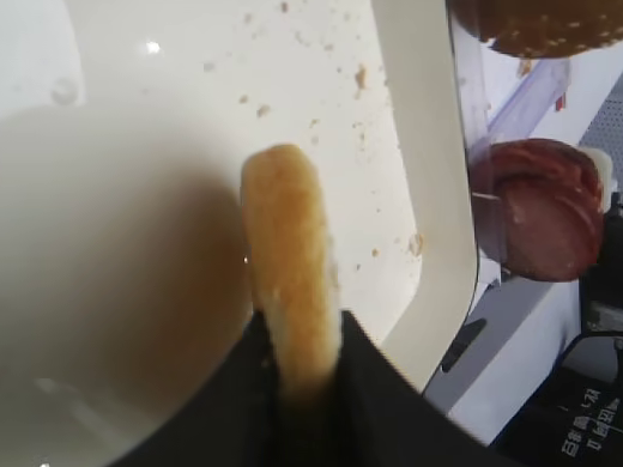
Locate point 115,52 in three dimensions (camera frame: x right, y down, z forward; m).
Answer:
(-0.044, -0.041, 0.130)

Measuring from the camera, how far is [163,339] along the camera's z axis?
160mm

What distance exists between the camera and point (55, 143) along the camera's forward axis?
12.4cm

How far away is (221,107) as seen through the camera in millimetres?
158

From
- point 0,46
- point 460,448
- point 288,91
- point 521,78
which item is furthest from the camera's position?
point 521,78

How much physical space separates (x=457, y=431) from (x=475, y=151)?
0.180 m

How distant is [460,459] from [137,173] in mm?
103

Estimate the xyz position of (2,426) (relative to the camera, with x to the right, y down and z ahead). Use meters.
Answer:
(-0.067, 0.042, 0.129)

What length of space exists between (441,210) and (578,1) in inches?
3.77

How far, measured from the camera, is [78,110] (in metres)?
0.126

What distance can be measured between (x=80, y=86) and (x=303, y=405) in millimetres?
82

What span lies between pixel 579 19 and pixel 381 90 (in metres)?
0.069

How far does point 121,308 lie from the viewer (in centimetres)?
14.7

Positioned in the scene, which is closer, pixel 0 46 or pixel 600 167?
pixel 0 46

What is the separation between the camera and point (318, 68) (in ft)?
0.613

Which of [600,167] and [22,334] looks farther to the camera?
[600,167]

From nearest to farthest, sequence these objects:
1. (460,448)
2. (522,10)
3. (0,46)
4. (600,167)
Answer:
(460,448) → (0,46) → (522,10) → (600,167)

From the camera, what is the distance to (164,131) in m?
0.145

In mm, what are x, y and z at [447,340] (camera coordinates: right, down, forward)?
(61, 48, 267)

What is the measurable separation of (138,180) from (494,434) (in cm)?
48.7

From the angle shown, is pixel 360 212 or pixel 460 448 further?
pixel 360 212

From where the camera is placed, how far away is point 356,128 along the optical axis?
211mm

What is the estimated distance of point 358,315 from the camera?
243 mm
